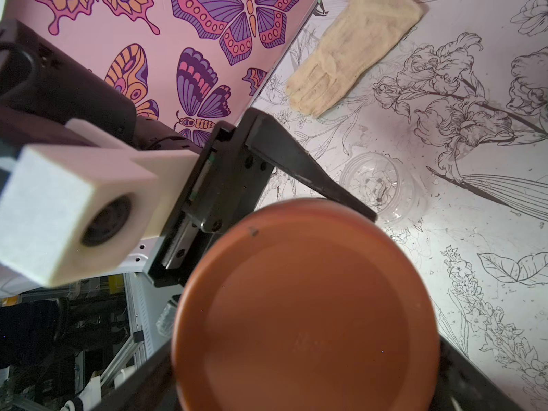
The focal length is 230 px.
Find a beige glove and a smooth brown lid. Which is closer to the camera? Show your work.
Beige glove: pixel (372, 23), depth: about 39.2 cm
Smooth brown lid: pixel (340, 353), depth: about 6.8 cm
Comparison: 6.8 < 39.2
Closer: smooth brown lid
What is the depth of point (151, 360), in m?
0.07
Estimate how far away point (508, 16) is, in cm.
28.9
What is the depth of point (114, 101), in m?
0.14
